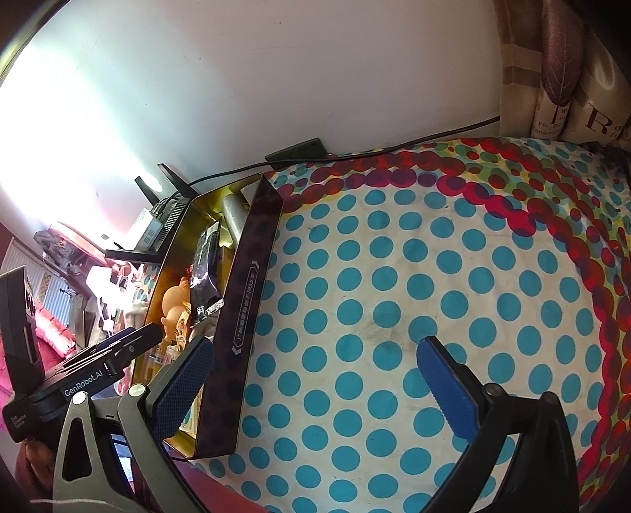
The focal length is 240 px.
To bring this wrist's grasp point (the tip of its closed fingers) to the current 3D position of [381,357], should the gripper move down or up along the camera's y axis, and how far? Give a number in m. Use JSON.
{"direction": "down", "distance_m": 0.034}

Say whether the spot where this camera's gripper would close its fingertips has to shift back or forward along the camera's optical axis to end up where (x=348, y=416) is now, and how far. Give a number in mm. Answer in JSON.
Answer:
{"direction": "forward", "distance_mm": 42}

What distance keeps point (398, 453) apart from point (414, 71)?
1.240 ft

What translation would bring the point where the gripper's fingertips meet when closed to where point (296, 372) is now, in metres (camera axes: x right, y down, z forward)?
(-0.019, 0.057, 0.078)

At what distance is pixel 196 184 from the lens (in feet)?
1.408

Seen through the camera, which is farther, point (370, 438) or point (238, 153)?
point (238, 153)

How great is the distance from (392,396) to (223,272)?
19.9 cm

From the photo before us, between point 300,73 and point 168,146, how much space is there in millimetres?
275

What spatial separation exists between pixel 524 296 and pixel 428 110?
9.50 inches

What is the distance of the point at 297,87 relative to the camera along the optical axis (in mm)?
246

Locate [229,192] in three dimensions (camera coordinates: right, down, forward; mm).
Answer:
(-123, -109, 320)

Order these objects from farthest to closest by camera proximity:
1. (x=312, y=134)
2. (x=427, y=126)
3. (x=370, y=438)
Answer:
(x=312, y=134) → (x=427, y=126) → (x=370, y=438)

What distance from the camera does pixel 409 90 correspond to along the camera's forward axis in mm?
221

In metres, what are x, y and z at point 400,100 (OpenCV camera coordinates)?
(0.104, -0.209, 0.237)

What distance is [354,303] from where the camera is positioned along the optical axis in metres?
0.215

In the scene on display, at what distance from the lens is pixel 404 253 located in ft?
0.706

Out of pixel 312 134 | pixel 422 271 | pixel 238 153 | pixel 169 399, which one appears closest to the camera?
pixel 169 399

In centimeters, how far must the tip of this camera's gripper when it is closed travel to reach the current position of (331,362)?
8.3

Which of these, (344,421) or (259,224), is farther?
(259,224)

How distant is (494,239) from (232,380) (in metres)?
0.279

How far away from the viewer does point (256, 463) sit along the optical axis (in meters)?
0.175

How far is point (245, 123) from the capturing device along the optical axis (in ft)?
0.999

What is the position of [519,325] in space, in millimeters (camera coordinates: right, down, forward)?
(163, 45, 141)

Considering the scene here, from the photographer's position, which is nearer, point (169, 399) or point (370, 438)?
point (169, 399)

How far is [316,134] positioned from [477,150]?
0.221 meters

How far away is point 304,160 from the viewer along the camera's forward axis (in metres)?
0.340

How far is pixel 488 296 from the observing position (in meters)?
0.164
